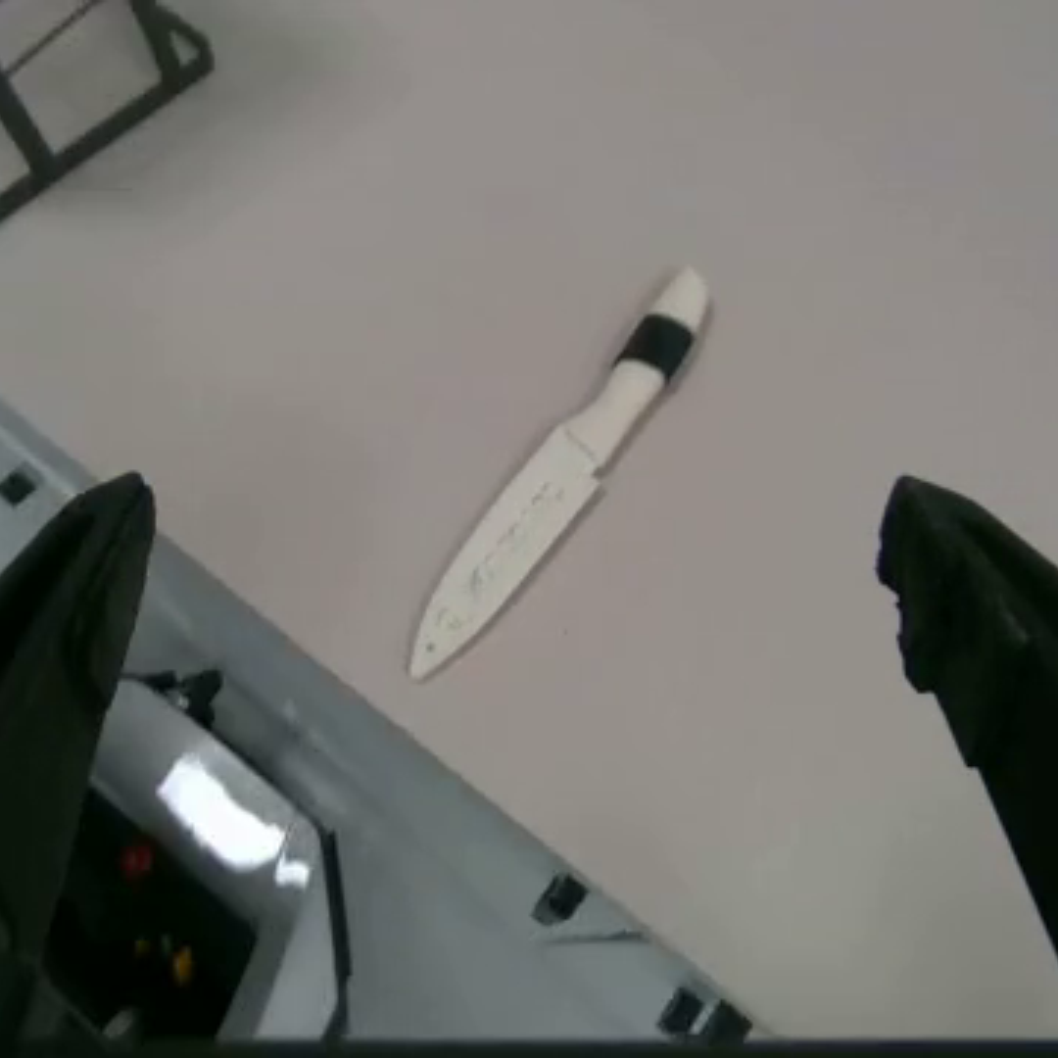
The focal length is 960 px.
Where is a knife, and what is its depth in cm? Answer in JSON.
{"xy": [559, 501], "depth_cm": 33.3}
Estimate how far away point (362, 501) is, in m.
0.337
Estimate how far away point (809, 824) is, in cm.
29.9
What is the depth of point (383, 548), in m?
0.332
